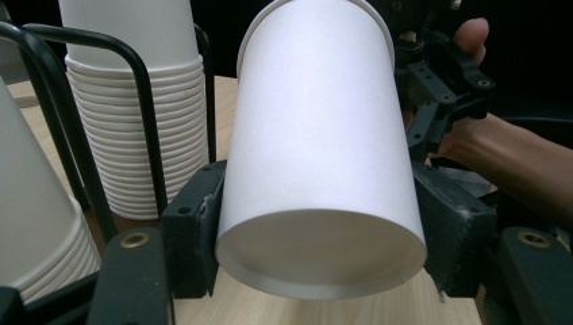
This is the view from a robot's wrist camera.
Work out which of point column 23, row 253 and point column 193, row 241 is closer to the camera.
Point column 193, row 241
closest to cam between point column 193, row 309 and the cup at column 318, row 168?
The cup at column 318, row 168
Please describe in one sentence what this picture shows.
A robotic gripper holds a white paper cup above a light wooden surface, with stacks of similar cups in a black wire rack to the left and a person's hand beside black mechanical equipment to the right.
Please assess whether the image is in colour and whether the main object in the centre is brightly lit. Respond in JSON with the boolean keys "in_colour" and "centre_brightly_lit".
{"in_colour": true, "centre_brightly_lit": true}
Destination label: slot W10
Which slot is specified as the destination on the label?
Slot W10
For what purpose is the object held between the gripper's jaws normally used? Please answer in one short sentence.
It is normally used for holding a beverage for drinking.
